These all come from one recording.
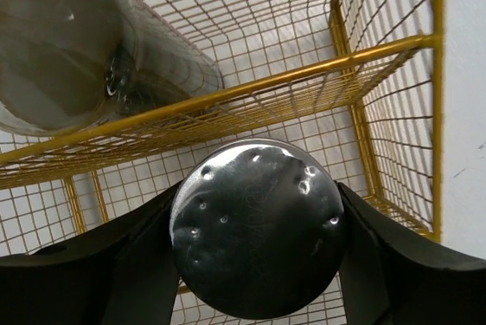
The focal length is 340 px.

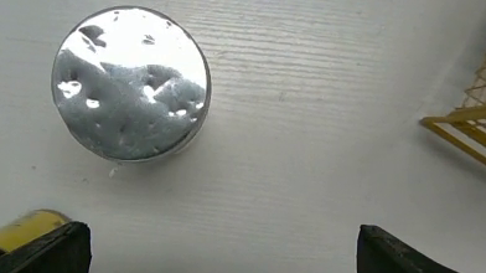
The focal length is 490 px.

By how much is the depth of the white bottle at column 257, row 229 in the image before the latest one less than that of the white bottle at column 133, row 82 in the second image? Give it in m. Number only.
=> 0.069
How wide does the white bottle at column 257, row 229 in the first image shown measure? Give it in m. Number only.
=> 0.056
